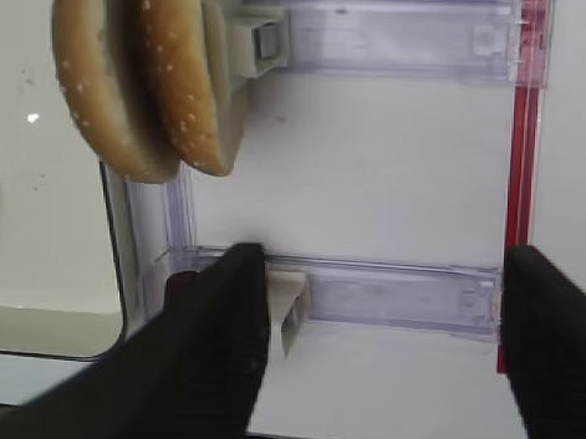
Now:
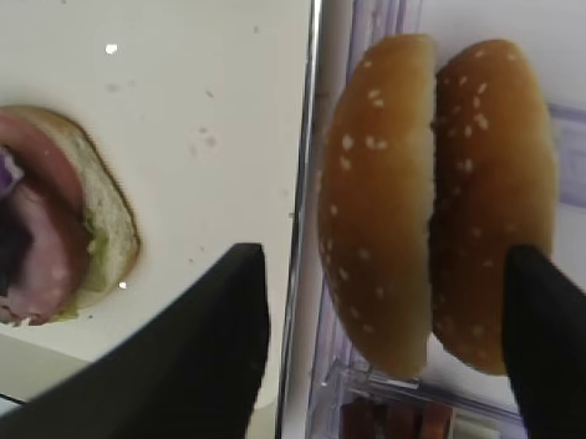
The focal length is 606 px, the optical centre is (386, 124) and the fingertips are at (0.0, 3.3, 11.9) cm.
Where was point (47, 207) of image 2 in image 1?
out of view
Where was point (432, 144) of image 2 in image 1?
out of view
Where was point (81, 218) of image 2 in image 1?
out of view
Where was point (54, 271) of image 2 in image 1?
out of view
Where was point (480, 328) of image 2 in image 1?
[183, 123]
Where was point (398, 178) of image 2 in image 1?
[78, 6]
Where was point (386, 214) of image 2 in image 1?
[72, 31]
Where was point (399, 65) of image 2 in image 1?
out of view
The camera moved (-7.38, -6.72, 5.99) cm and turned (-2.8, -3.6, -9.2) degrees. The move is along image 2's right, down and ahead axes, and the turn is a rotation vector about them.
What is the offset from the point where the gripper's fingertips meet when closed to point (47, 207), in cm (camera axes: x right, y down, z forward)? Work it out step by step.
In image 1: out of view, so can't triangulate
Depth: about 22.6 cm
Right of the camera = (x - centre x) * depth / focal length = (47 - 386) * 22.6 / 606 = -12.6 cm
Down from the camera = (y - centre y) * depth / focal length = (207 - 124) * 22.6 / 606 = 3.1 cm
Offset = (right, down, depth) - fingertips = (-12.6, 3.1, 22.6) - (0.0, 3.3, 11.9) = (-12.6, -0.2, 10.7) cm
Between the fingers? no
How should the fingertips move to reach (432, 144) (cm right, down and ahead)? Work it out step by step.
In image 1: out of view, so can't triangulate
Depth: about 12.6 cm
Right of the camera = (x - centre x) * depth / focal length = (432 - 386) * 12.6 / 606 = 1.0 cm
Down from the camera = (y - centre y) * depth / focal length = (144 - 124) * 12.6 / 606 = 0.4 cm
Offset = (right, down, depth) - fingertips = (1.0, 0.4, 12.6) - (0.0, 3.3, 11.9) = (1.0, -2.9, 0.7) cm
Between the fingers? no
